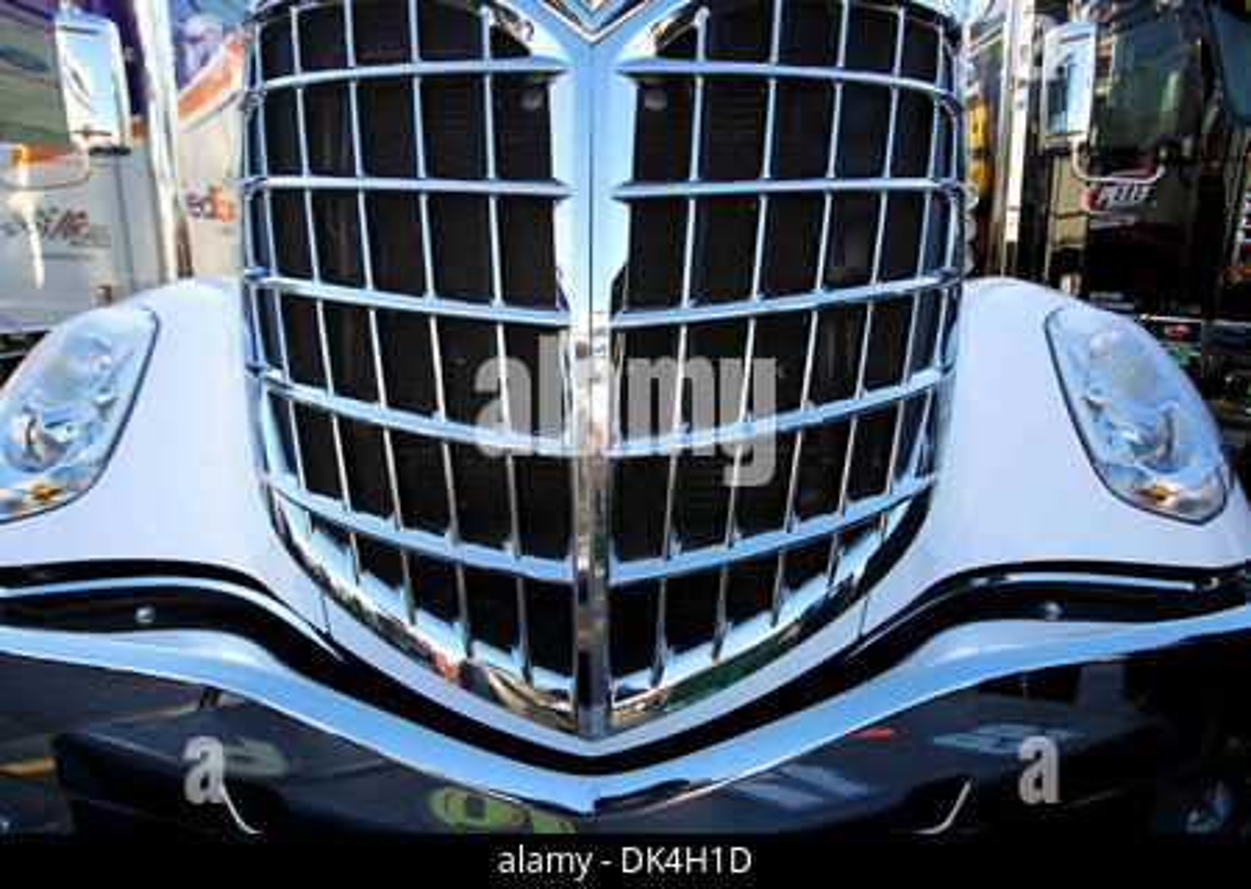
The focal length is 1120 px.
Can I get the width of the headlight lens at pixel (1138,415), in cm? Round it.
Around 23 centimeters across.
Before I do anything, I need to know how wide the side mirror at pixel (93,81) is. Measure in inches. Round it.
I'd estimate 6 inches.
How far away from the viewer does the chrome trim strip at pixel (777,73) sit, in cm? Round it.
Around 177 centimeters.
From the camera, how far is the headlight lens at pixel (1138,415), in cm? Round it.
210 centimeters or so.
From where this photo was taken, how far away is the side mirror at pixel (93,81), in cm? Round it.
Roughly 294 centimeters from the viewpoint.
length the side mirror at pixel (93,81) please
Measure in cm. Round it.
My estimate is 37 centimeters.
